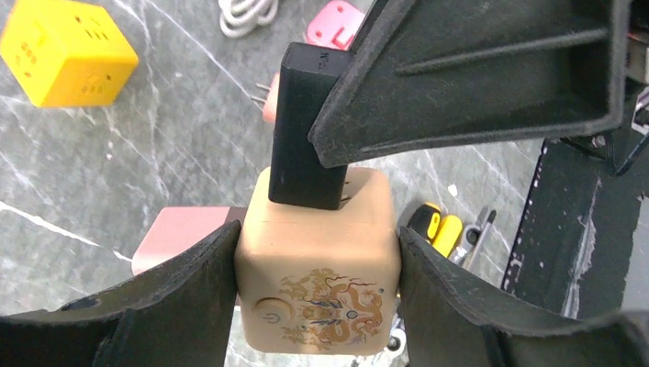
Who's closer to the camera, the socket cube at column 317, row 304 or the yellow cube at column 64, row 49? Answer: The socket cube is closer to the camera.
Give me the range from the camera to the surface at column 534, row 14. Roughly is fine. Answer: Its depth is about 10 cm.
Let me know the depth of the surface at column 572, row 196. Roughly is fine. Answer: Close to 38 cm.
